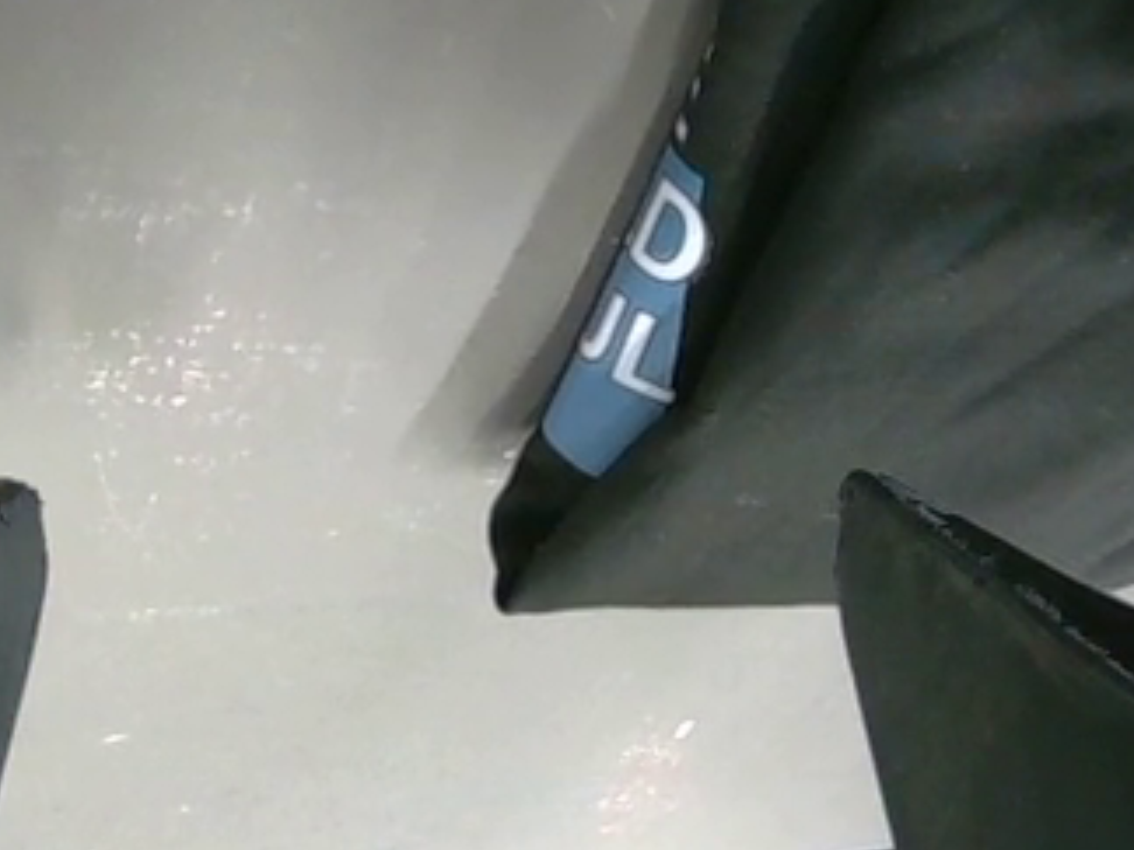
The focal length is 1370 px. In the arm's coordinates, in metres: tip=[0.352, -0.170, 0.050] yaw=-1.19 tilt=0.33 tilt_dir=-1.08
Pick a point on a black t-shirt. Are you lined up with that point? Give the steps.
Black t-shirt: pixel (1100, 124)
Going straight down, the gripper lands at: (345, 293)
Error right in the picture ≈ 0.078 m
Error up in the picture ≈ 0.030 m
Picture right, in the arm's axes = (cos(yaw), sin(yaw)) = (cos(-1.19), sin(-1.19)) = (0.372, -0.928)
Picture up, in the arm's axes = (-sin(yaw), cos(yaw)) = (0.928, 0.372)
Move = error right · picture right + error up · picture up = 0.078 · (0.372, -0.928) + 0.030 · (0.928, 0.372) = (0.057, -0.061) m
Goal = tip + move = (0.352, -0.170) + (0.057, -0.061) = (0.409, -0.231) m
Distance to move = √(0.057² + (-0.061)²) = 0.083 m
Lined up (within 0.02 m)? 0.083 ≥ 0.02, so no
